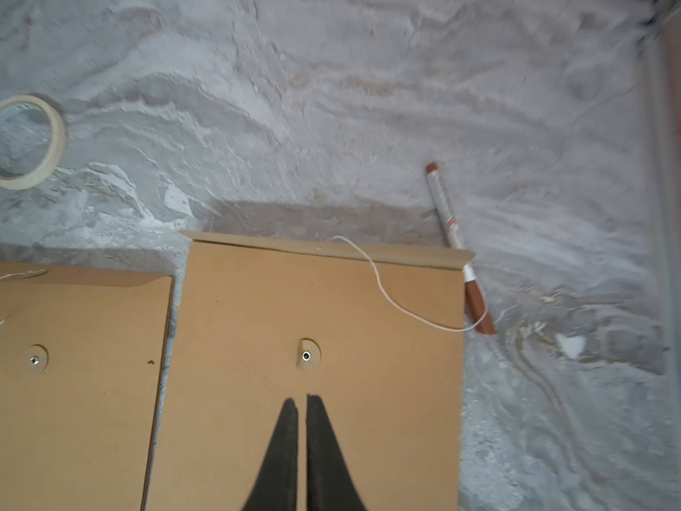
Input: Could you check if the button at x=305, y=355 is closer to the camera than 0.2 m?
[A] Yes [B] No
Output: B
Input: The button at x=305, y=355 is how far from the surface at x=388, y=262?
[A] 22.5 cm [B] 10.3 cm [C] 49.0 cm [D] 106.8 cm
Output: B
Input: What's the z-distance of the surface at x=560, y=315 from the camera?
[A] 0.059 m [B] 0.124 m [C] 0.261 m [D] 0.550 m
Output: C
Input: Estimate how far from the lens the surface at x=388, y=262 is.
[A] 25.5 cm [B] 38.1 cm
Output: A
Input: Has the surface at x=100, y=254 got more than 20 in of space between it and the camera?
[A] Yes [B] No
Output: B
